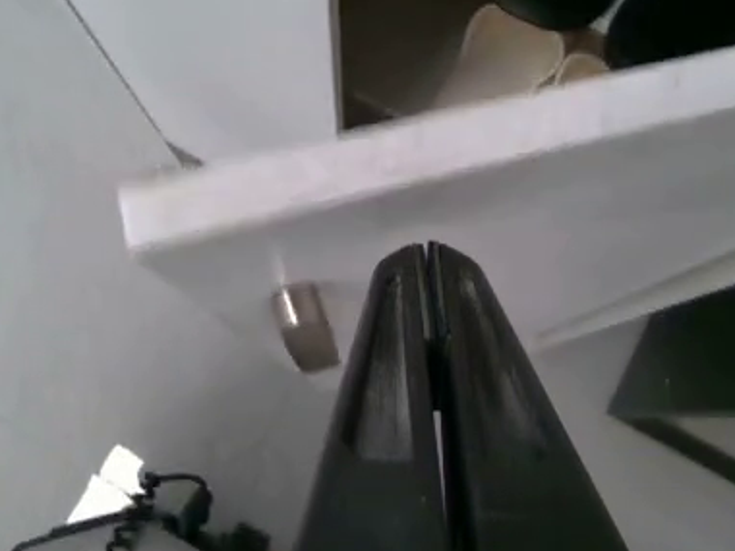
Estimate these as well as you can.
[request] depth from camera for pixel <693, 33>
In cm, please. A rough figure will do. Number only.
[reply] 36
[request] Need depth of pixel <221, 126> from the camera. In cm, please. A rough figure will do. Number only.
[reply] 75
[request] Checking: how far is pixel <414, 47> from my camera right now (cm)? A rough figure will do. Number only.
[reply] 63
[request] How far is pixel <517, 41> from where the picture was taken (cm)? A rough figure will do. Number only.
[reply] 62
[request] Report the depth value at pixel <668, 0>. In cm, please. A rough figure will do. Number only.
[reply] 37
